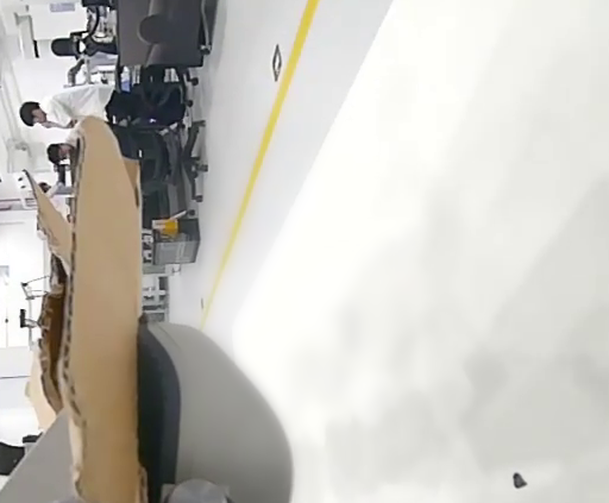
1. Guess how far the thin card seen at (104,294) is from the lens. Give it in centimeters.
The thin card seen at (104,294) lies at roughly 10.6 cm from the camera.
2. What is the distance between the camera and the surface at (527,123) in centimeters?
Seen from the camera, the surface at (527,123) lies at a depth of 29.2 cm.
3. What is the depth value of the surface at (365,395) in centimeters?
The distance between the lens and the surface at (365,395) is 44.0 cm.
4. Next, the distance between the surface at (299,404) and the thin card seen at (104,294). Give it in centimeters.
The distance separating the surface at (299,404) and the thin card seen at (104,294) is roughly 49.1 cm.
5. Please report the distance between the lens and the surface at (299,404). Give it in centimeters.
Along the camera's viewing axis, the surface at (299,404) is 57.3 cm out.
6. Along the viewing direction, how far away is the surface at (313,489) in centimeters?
Looking through the camera, the surface at (313,489) is about 54.0 cm away.
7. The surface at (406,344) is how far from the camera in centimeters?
Along the camera's viewing axis, the surface at (406,344) is 38.9 cm out.
